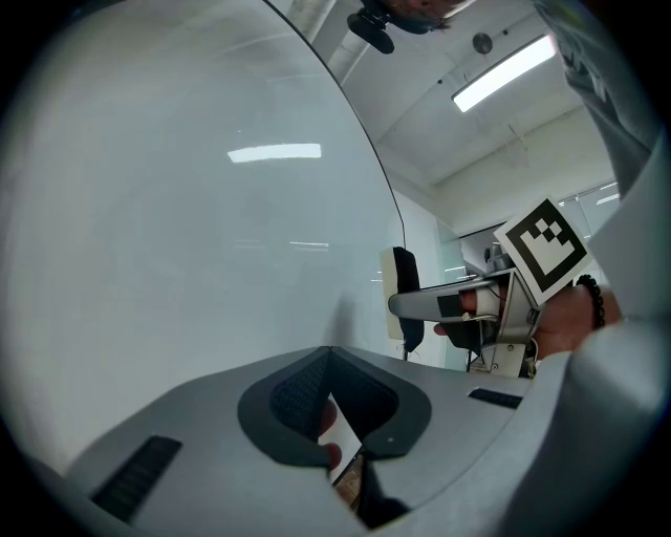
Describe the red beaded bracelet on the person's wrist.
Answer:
The beaded bracelet is black, not red.
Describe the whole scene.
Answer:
A large, glossy white board fills the left side of the view, reflecting the ceiling lights. On the right, a hand wearing a beaded bracelet operates a second gripper with a black-and-white square marker, which holds a black and cream block against the board. The room has a white ceiling with a bright rectangular light, and part of the camera's own gripper shows along the bottom.
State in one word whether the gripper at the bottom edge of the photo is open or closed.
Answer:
Closed
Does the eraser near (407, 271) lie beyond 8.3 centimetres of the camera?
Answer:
yes
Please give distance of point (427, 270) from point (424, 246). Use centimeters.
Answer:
28 centimetres
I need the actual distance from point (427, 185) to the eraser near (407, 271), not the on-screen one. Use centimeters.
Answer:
334 centimetres
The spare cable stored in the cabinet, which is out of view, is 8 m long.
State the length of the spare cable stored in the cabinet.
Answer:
The spare cable is 8 m long.
